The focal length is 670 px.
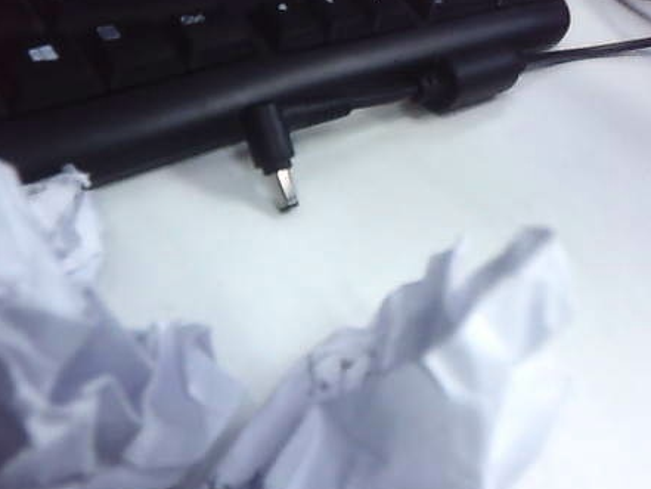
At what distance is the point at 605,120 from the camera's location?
9.97 inches

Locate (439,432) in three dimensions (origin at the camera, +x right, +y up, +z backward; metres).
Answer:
(0.014, -0.024, -0.086)

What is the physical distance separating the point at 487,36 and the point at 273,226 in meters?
0.12

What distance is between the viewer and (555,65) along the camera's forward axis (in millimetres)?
274

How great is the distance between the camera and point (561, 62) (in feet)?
0.91

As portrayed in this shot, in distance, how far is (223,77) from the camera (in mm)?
180

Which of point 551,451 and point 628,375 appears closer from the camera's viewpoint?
point 551,451

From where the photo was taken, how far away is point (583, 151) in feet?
0.77

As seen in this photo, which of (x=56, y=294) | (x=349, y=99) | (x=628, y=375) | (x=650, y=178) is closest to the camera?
(x=56, y=294)

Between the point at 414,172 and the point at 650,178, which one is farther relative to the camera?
the point at 650,178

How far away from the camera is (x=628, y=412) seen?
0.528 feet

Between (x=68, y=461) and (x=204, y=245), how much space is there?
0.08 metres

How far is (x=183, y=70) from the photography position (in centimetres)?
17.8

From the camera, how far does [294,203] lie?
177 mm

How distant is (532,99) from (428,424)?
7.50 inches

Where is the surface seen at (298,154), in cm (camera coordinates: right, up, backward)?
(-0.8, 2.6, -19.5)

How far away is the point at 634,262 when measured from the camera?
0.20m

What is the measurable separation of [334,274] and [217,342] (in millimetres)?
37

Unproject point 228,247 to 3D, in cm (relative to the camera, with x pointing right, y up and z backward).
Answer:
(-2.4, -0.1, -16.3)

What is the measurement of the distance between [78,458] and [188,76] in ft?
0.38

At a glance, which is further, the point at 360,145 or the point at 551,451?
the point at 360,145

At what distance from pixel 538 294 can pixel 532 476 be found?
71 mm

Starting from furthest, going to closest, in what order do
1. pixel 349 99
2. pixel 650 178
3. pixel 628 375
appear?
1. pixel 650 178
2. pixel 349 99
3. pixel 628 375
